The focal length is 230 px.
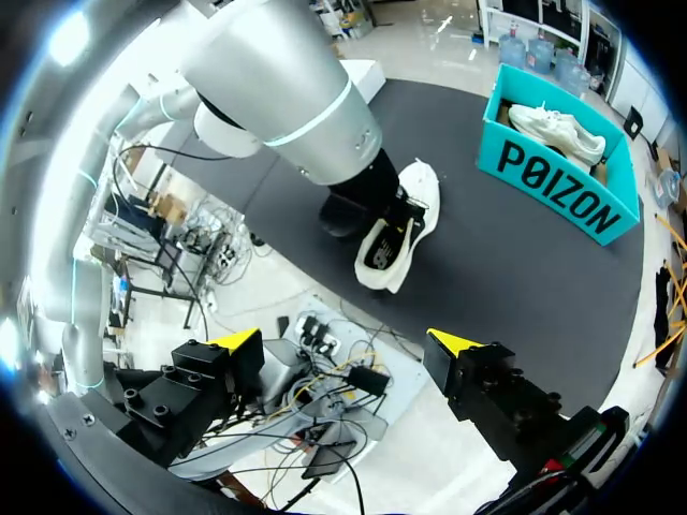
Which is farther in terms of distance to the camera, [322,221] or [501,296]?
[501,296]

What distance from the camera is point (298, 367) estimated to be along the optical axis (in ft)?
3.43

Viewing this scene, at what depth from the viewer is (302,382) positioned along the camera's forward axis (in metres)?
1.05

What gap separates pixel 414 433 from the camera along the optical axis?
89.7 centimetres

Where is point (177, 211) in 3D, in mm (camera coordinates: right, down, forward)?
(-1969, -486, 2110)

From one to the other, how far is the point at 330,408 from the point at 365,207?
1.17m

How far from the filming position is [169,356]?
73.66 inches

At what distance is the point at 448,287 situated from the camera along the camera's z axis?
16.22 inches

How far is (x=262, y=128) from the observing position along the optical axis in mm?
147

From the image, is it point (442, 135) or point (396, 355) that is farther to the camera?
point (396, 355)

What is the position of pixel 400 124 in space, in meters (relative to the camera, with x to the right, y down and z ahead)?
(0.155, -0.358, 0.550)

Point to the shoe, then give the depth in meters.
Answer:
(396, 241), 0.429 meters

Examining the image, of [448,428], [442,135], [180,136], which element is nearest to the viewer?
[442,135]

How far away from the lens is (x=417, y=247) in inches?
17.94

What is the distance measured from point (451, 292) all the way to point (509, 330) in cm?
15.1

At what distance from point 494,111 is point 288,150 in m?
0.52

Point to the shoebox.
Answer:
(559, 177)

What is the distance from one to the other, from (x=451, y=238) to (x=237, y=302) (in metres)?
1.62

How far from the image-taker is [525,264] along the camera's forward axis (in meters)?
0.36
